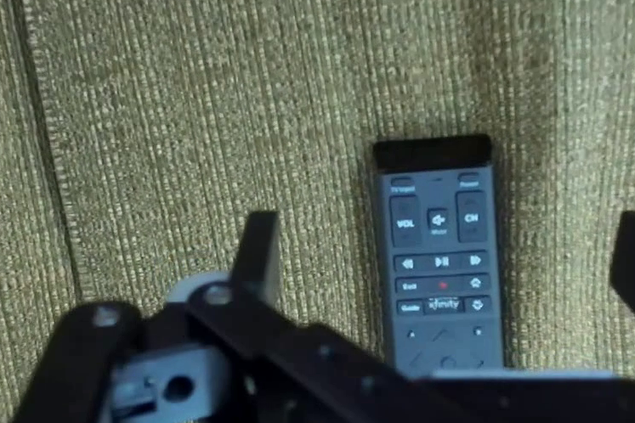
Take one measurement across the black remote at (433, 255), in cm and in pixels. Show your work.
Actual size ≈ 4.5 cm
Edge pixels: (380, 259), (499, 252)
Size in pixels = √((499 - 380)² + (259 - 252)²) = 119 px
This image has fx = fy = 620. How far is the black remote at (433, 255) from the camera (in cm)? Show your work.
Depth = focal length · actual size / size in pixels = 620 · 4.5 / 119 = 23.4 cm
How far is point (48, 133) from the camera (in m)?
0.253
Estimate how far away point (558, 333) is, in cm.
25.7
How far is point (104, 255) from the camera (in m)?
0.259
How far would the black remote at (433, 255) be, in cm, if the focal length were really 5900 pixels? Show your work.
Depth = focal length · actual size / size in pixels = 5900 · 4.5 / 119 = 223.1 cm
